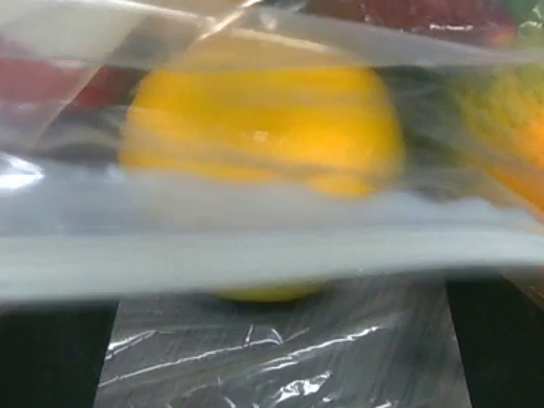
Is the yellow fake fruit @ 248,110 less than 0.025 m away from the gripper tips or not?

No.

